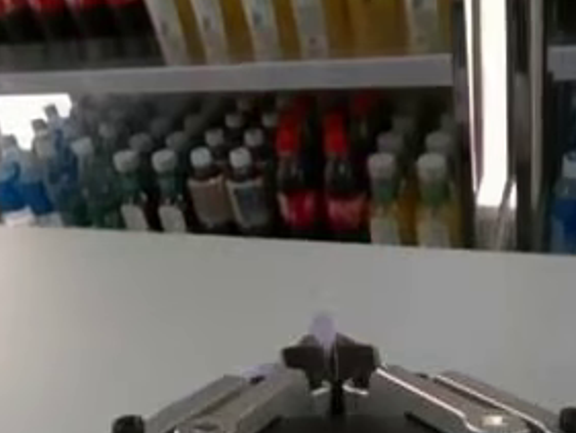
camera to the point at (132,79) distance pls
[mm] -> 992 mm
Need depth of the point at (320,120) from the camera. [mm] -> 1030 mm
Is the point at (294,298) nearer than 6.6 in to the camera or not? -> nope
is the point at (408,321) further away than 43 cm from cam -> nope
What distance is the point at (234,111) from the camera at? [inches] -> 47.1 in
